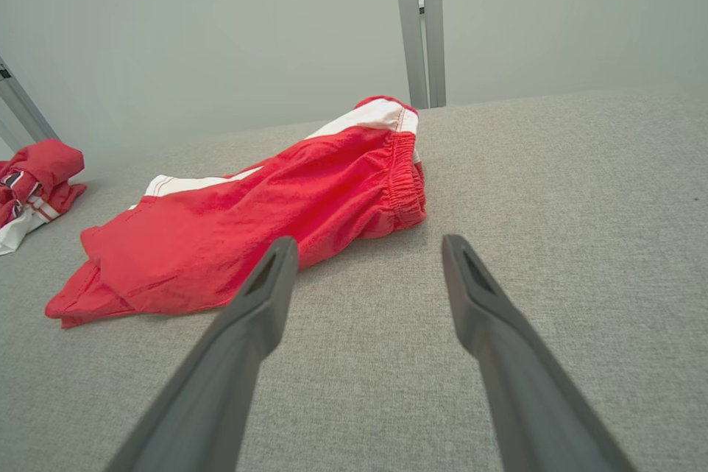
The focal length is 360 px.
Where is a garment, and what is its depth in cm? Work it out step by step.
Pixel: (331, 194)
Endpoints: (63, 287), (416, 156)
Span in pixels = √((416 − 63)² + (287 − 156)²) = 377 px
True span ≈ 30.8 cm
Distance = focal length × true span / span in pixels = 360 × 30.8 / 377 = 29.4 cm
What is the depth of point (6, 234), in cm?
39.0
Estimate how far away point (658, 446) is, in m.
0.16
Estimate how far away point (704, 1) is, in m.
0.58
